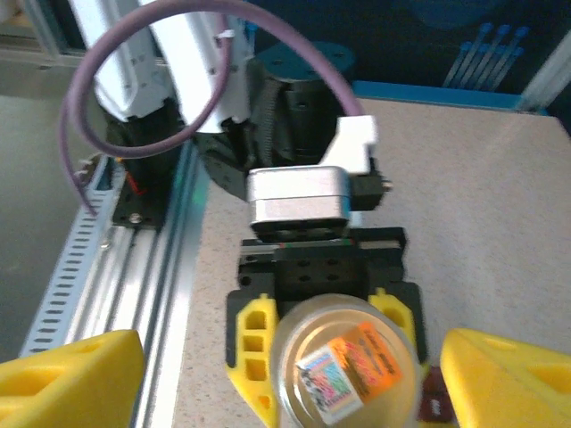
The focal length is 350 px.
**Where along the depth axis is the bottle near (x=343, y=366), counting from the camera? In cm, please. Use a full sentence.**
The range from the camera to the bottle near (x=343, y=366) is 10.2 cm.

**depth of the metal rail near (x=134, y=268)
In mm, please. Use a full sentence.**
Measured from the camera, the metal rail near (x=134, y=268) is 449 mm away.

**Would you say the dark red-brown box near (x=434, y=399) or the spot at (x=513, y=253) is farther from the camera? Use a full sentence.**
Between the dark red-brown box near (x=434, y=399) and the spot at (x=513, y=253), the one lying at greater depth is the spot at (x=513, y=253).

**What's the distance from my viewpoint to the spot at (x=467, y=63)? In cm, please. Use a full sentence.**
The camera sees the spot at (x=467, y=63) at a depth of 72.8 cm.

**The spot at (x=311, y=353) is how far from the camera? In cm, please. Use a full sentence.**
The range from the camera to the spot at (x=311, y=353) is 10.5 cm.

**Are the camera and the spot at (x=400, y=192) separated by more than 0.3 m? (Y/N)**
Y

